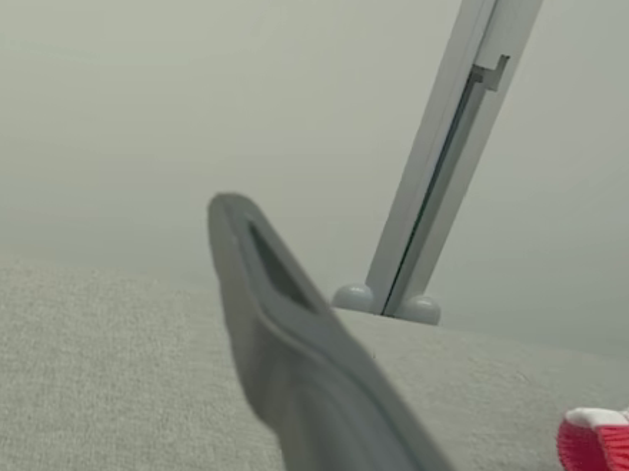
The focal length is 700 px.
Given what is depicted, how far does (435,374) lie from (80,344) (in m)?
0.20

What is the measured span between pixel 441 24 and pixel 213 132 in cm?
23.3

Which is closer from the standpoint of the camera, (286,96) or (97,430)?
(97,430)

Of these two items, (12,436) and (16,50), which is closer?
(12,436)

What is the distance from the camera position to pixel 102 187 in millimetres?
717

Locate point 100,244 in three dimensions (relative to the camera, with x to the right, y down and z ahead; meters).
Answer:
(-0.227, 0.013, 0.744)

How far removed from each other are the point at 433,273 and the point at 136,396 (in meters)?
0.54

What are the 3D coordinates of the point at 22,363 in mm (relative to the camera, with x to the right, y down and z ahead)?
(-141, 66, 331)

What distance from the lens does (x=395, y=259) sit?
2.671ft

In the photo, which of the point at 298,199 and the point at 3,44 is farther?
the point at 298,199

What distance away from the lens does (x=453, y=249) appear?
0.82 metres

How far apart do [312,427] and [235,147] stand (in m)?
0.66

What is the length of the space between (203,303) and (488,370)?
0.555 ft

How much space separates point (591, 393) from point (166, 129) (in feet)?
1.38

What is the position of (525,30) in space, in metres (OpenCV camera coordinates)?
(0.190, -0.193, 0.722)

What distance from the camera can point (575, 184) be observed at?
0.80 meters

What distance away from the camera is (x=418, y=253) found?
0.82 metres

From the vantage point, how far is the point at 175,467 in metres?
0.30

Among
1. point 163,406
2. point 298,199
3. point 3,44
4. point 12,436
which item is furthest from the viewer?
point 298,199

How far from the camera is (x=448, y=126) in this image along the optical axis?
0.76 m

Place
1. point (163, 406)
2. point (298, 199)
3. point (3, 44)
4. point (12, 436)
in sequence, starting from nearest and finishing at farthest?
1. point (12, 436)
2. point (163, 406)
3. point (3, 44)
4. point (298, 199)

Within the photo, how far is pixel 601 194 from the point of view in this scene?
0.81m

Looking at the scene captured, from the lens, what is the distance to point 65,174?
0.70m
